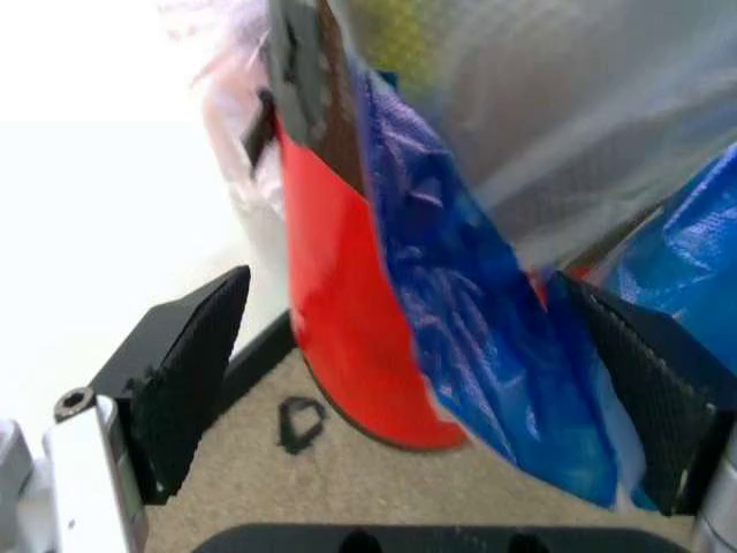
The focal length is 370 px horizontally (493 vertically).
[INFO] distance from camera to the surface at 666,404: 8 centimetres
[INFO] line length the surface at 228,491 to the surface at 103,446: 41 centimetres
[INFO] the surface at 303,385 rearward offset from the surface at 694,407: 41 centimetres
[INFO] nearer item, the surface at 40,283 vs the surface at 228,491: the surface at 40,283
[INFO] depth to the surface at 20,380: 35 centimetres
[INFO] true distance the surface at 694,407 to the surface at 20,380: 48 centimetres
